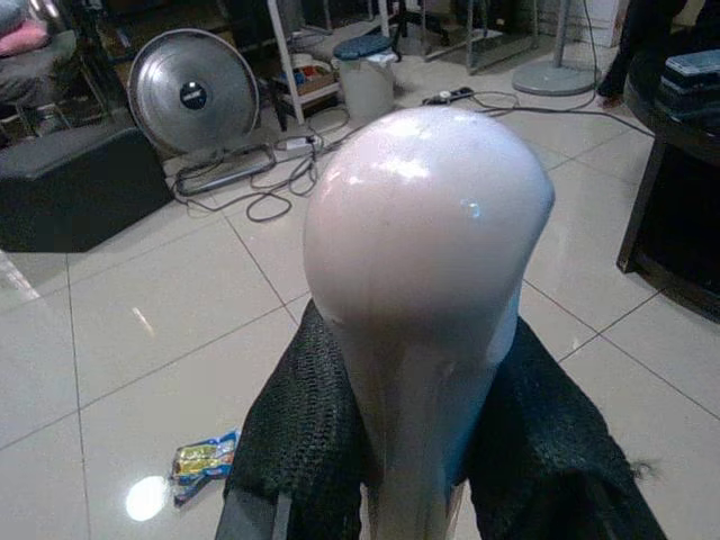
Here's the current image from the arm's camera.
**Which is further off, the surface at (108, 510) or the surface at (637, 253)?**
I'd go with the surface at (637, 253).

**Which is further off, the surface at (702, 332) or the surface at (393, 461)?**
I'd go with the surface at (702, 332).

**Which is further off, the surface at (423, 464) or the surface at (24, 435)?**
I'd go with the surface at (24, 435).

